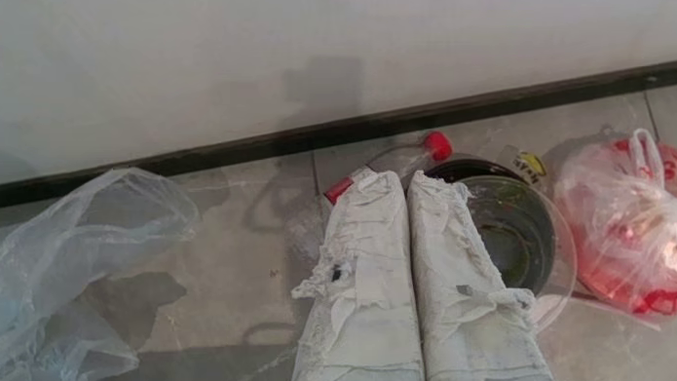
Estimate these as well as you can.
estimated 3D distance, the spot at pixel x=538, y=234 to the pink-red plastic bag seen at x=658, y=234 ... 11.3 centimeters.
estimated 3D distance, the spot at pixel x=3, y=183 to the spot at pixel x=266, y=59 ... 38.1 centimeters.
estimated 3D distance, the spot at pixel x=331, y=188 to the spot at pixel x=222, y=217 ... 13.5 centimeters.
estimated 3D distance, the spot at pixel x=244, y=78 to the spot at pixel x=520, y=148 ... 34.3 centimeters.
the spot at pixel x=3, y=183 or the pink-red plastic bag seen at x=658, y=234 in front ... The pink-red plastic bag seen at x=658, y=234.
